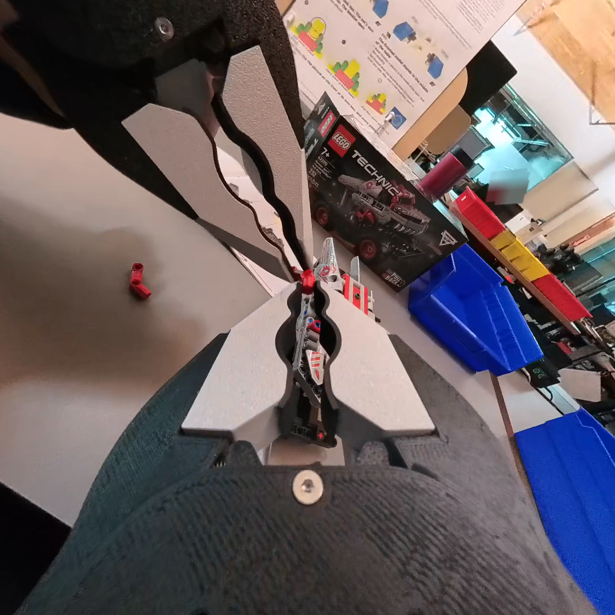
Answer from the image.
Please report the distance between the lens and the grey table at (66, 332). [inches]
Estimated at 6.3 in.
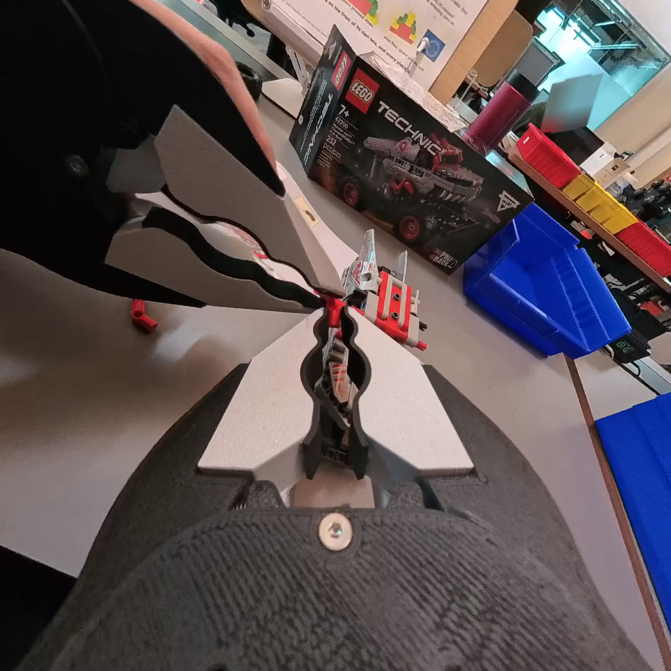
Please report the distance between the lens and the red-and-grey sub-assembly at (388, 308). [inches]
Estimated at 6.9 in.
